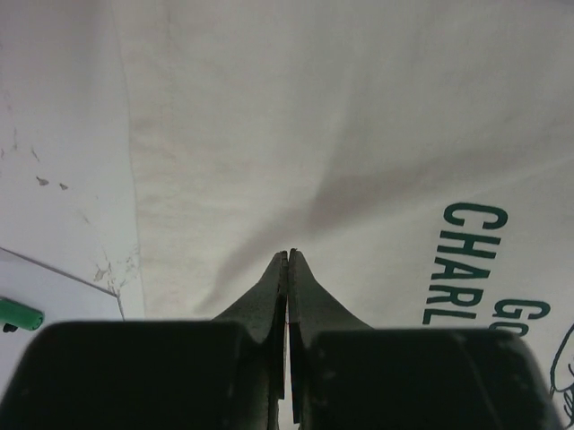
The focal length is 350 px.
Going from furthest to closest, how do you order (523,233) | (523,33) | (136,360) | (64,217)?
(64,217)
(523,233)
(523,33)
(136,360)

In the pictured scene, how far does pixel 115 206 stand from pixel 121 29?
9.8cm

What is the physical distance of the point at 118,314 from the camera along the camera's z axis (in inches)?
9.41

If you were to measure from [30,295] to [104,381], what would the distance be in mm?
271

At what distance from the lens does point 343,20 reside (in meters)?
0.165

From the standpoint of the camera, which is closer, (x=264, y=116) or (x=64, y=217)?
(x=264, y=116)

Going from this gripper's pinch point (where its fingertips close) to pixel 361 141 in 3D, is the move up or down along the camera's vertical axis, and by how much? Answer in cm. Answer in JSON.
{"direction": "up", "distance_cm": 5.7}

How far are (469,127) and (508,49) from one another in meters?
0.038

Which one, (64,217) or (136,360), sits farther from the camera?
(64,217)

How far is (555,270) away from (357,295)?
111mm

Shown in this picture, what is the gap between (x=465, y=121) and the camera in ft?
0.571

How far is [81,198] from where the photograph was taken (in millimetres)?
212

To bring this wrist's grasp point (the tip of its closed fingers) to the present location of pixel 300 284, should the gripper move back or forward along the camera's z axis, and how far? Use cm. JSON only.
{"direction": "back", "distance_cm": 4.5}

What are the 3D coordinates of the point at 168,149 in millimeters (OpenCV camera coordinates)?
(-69, -38, 196)

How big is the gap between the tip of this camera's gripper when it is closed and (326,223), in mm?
57

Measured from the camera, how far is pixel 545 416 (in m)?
0.029

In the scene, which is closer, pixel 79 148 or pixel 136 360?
pixel 136 360

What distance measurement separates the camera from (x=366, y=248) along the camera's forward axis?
202 millimetres

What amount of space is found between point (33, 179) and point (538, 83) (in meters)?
0.281

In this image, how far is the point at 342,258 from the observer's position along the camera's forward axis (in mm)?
206

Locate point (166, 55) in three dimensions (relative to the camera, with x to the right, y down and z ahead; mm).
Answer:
(-65, -83, 179)

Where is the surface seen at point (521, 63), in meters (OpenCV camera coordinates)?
(0.107, -0.072, 0.163)

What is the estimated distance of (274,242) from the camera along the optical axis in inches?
8.17

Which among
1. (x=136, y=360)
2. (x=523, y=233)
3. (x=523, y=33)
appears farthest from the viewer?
(x=523, y=233)

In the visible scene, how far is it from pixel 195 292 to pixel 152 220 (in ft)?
0.174

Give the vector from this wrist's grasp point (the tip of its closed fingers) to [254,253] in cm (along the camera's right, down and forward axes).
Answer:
(-2.1, 0.4, 6.2)

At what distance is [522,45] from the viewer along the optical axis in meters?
0.160
